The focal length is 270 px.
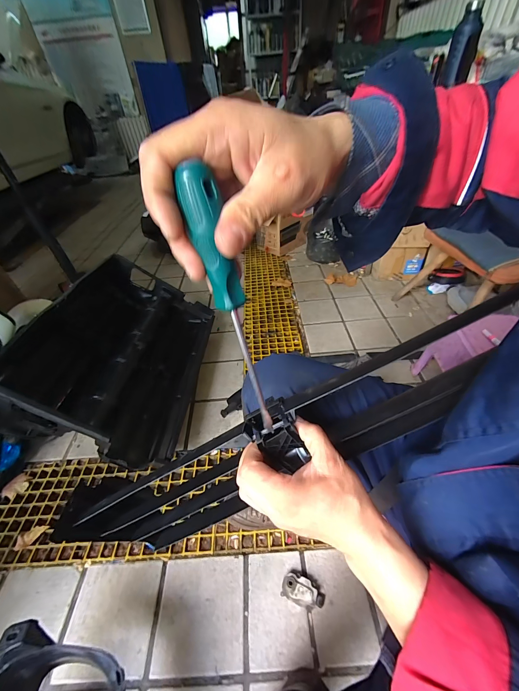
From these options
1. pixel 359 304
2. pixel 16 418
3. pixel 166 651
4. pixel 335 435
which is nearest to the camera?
pixel 335 435

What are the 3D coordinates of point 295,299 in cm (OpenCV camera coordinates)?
(21.5, -27.2, 161.6)

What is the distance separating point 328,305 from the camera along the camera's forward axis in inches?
61.12

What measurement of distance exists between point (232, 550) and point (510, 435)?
0.759 metres

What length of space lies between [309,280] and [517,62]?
132.3 cm

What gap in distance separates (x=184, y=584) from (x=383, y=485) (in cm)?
61.4

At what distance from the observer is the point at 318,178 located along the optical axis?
183 millimetres

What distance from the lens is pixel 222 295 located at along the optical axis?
0.201 meters

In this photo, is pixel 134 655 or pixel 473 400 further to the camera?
pixel 134 655

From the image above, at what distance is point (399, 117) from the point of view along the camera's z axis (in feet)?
0.721

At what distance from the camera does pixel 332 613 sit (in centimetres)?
63.1

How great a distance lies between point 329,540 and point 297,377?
22.3 cm

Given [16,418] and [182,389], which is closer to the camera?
[16,418]

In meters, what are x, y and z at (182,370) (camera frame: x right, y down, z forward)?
(-0.323, 0.107, 1.156)

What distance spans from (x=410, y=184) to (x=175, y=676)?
96.5 centimetres

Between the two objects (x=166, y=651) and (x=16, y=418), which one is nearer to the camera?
(x=166, y=651)

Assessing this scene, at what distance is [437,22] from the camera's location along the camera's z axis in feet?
5.387

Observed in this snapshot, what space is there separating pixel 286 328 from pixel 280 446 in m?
1.138

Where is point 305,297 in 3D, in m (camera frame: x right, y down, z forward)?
(0.270, -0.279, 1.604)

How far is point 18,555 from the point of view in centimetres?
75.7

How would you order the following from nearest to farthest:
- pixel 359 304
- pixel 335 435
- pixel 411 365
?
pixel 335 435 → pixel 411 365 → pixel 359 304

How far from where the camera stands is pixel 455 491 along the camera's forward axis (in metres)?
0.275

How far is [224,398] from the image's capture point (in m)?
1.122
